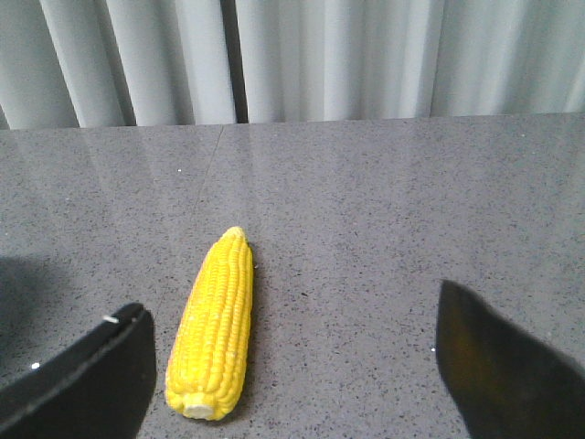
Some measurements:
<question>Up or down, and how much, to bring the fingers in line with the corn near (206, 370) in the wrist camera picture?
[A] up 120 mm [B] down 120 mm</question>
<answer>B</answer>
<question>Need depth of the corn from the camera.
[A] 430 mm [B] 116 mm [C] 179 mm [D] 278 mm</question>
<answer>D</answer>
<question>Would the gripper have to move left or right to meet the corn?
[A] right [B] left</question>
<answer>B</answer>
